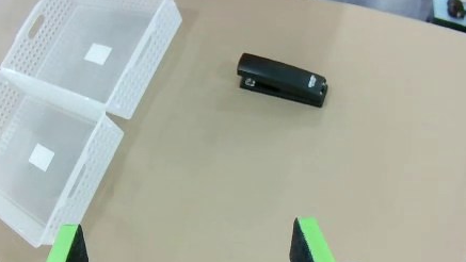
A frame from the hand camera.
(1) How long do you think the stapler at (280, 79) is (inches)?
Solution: 4.6 inches
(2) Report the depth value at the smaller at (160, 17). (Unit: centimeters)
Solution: 56.3 centimeters
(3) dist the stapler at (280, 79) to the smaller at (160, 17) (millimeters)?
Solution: 209 millimeters
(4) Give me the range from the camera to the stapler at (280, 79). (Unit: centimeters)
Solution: 46.8 centimeters
